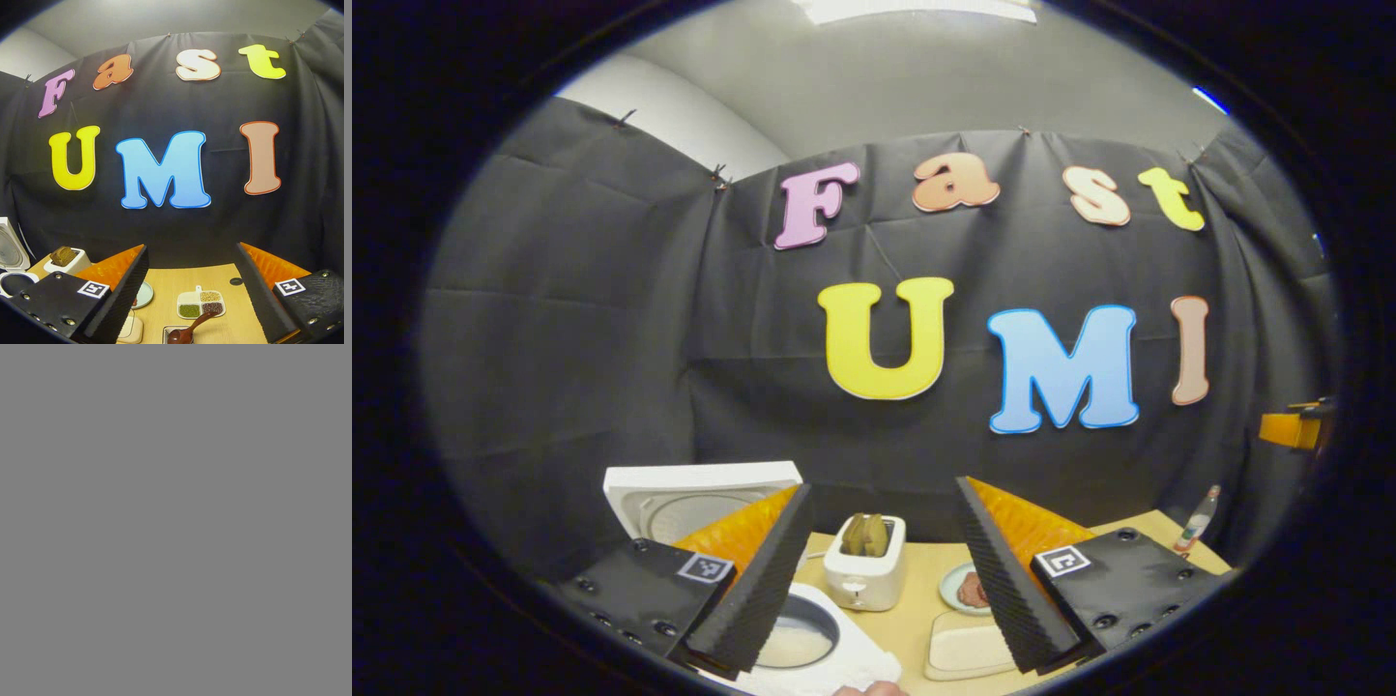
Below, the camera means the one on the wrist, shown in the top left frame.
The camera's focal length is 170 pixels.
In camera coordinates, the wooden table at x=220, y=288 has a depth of 443mm.
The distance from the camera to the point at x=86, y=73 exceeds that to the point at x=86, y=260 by 111mm.
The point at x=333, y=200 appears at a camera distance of 396mm.
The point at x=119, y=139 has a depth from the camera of 615mm.
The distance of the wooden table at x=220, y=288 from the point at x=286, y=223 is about 379mm.
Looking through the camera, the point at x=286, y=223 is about 520mm away.
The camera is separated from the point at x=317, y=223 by 448mm.
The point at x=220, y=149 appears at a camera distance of 551mm.
